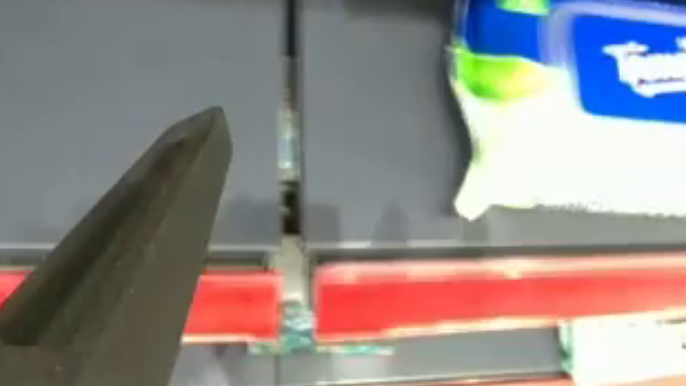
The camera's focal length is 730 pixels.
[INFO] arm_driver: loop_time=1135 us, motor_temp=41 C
> What depth would a depth sensor at the camera report for the spot at (482, 198) (cm)? Round it.
31 cm
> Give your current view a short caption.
Gripper finger over a grey shelf
> So how far away from us is the spot at (132, 222) in this picture (cm)? Round it.
10 cm
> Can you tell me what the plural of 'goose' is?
The plural of 'goose' is 'geese'.
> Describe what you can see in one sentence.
A dark gripper finger reaches in over grey shelving with red strips along its edge, and a blue, green and white pack lies at the upper right.
> Estimate how far the wet-wipe pack at (631, 105) lies from the spot at (482, 198) in the physical scene. Use cm. Round it.
8 cm
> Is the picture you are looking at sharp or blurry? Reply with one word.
Blurry
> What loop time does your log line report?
The log line reports a loop time of 1135 us.
> Give the depth of the wet-wipe pack at (631, 105) relative to the camera. Use cm. Round it.
31 cm
